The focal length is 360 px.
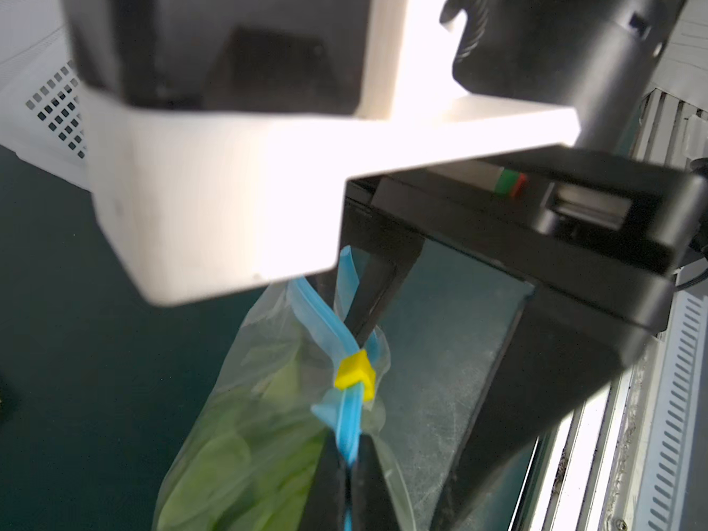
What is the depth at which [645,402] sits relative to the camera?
0.41m

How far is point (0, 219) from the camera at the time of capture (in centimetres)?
40.4

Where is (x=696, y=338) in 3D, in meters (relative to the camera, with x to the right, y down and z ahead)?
(0.410, 0.081, 0.440)

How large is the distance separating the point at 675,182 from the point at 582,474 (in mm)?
406

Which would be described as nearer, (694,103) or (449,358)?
(449,358)

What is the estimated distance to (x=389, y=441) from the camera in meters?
0.37

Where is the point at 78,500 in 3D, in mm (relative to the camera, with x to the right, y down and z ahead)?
(-246, 195, 321)

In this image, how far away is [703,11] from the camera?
0.50m

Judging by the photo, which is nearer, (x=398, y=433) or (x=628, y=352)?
(x=628, y=352)

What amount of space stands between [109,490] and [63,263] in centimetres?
22.9

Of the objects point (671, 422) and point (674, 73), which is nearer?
point (671, 422)

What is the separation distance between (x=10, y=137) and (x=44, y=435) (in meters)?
0.27

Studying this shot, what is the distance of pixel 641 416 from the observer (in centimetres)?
40.1

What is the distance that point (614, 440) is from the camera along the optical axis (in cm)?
39.1

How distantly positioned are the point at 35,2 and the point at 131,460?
510 millimetres

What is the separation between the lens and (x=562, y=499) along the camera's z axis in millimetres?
366

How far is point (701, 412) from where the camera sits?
1.340 ft
